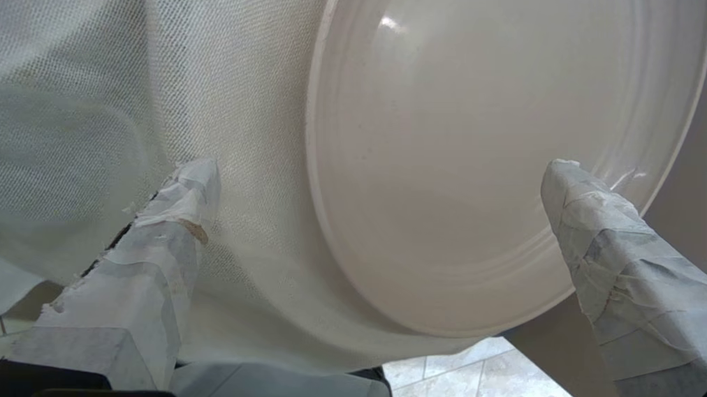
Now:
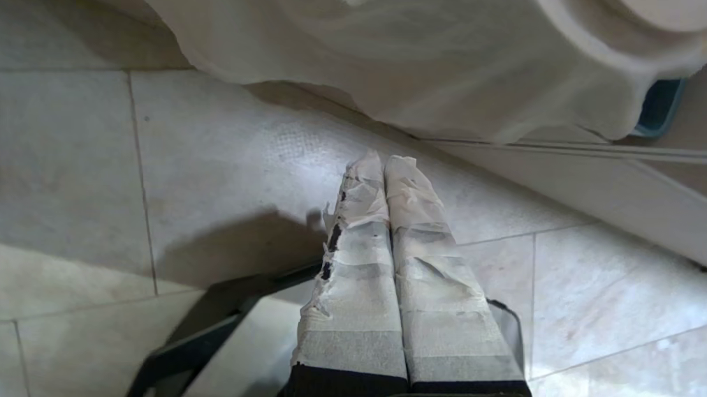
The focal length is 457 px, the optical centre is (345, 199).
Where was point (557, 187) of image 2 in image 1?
hidden
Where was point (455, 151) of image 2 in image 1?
hidden
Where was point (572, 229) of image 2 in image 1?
hidden
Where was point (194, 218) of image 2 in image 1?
hidden
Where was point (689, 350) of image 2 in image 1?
hidden
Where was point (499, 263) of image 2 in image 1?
hidden
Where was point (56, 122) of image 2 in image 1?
out of view
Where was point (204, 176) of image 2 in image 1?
hidden
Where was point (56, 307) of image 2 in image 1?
out of view
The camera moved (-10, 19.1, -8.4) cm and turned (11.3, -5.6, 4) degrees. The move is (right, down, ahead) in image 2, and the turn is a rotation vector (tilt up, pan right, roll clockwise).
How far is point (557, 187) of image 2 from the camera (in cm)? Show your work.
Match in image 1: hidden, so can't triangulate
Depth ≈ 73.3 cm
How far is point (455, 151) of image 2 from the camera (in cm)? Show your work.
Match in image 1: hidden, so can't triangulate
Depth ≈ 73.2 cm
